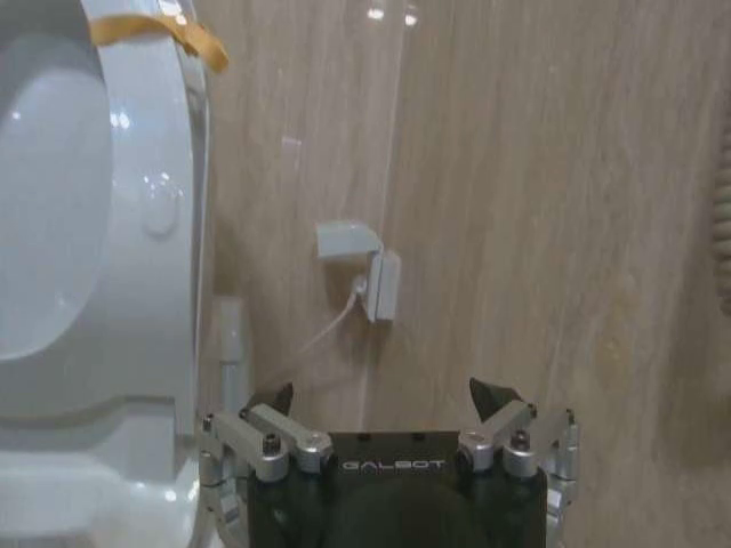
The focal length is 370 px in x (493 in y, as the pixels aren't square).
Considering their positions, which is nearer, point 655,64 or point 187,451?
point 655,64

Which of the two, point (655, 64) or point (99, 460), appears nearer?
point (655, 64)

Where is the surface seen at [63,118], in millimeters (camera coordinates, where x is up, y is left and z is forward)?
(133, 325, 388)

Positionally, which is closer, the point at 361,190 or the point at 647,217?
the point at 647,217

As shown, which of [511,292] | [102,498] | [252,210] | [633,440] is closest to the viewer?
[633,440]

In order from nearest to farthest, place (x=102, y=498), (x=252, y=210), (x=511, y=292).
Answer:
(x=511, y=292) → (x=102, y=498) → (x=252, y=210)

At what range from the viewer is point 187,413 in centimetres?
38.8

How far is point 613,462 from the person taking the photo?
0.682 feet

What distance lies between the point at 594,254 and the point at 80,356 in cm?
44.1

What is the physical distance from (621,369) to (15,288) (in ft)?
1.80

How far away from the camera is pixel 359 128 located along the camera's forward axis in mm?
719

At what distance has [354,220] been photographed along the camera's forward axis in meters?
0.72

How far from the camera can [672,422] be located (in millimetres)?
181

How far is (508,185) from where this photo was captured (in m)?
0.33

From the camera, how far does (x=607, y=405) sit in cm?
21.5

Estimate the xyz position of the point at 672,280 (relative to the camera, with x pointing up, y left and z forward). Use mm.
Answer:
(2, -157, 189)

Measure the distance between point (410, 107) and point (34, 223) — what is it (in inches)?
20.59

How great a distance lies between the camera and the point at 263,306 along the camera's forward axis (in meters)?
0.72

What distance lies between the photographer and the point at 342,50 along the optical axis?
69.7 centimetres

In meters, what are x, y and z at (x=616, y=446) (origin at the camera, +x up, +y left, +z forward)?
(-0.069, -0.139, 0.207)

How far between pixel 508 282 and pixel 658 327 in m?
0.13

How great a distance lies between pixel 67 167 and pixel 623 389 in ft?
1.71

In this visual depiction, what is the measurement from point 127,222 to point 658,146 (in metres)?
0.41
